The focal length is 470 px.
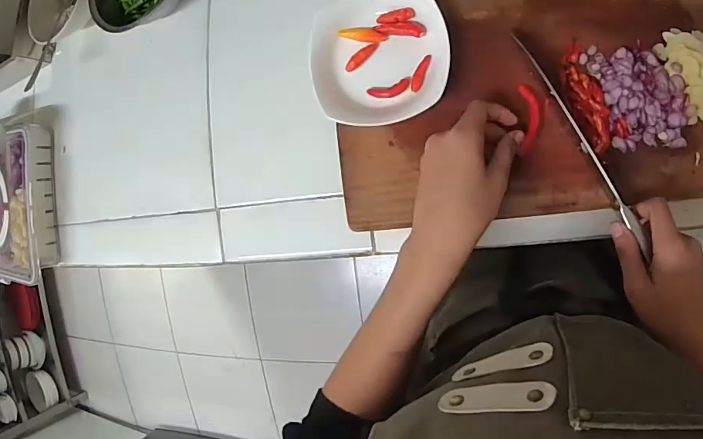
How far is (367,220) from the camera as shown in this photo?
17.41 inches

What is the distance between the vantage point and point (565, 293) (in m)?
0.38

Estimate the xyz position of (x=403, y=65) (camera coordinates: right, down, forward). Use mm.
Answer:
(42, -136, 400)

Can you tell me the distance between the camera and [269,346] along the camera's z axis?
1.57 metres

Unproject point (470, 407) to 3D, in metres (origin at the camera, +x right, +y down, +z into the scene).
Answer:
(0.059, 0.101, 0.232)

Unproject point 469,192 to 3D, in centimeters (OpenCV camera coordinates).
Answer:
(8.5, -1.9, 33.2)

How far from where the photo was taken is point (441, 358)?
1.324 ft

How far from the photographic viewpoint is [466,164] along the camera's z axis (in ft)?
1.09

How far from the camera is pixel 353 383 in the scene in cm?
36.0

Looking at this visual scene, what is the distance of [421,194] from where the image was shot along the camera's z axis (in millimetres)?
359

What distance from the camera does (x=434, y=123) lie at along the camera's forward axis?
412 mm

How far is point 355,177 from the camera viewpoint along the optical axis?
1.442 ft
